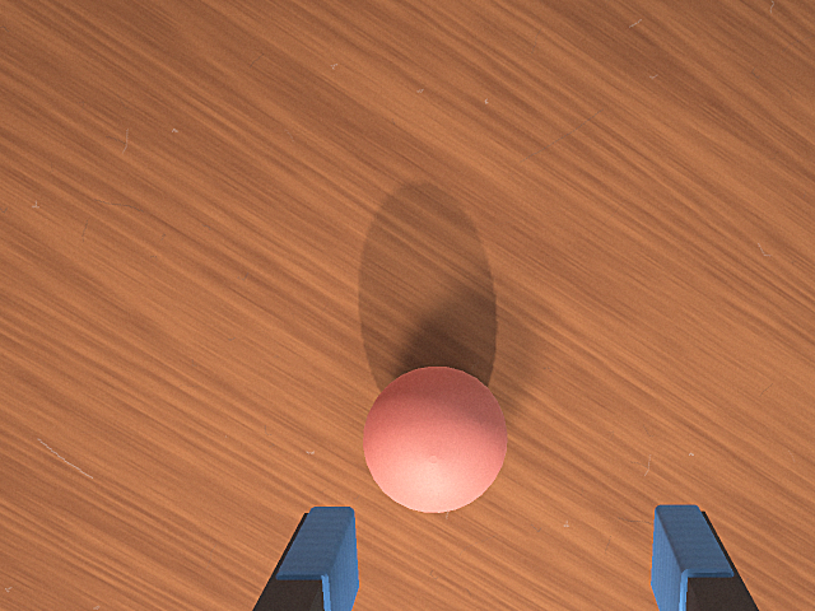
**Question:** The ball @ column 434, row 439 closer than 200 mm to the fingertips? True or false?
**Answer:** true

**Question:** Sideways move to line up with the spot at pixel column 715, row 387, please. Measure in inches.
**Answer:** 3.7 right

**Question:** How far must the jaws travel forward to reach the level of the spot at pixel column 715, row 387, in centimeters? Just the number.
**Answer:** 15.4

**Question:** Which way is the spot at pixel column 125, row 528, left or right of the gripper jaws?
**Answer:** left

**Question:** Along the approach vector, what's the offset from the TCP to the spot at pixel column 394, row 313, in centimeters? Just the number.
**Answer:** 15.0

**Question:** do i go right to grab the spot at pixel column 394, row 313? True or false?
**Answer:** false

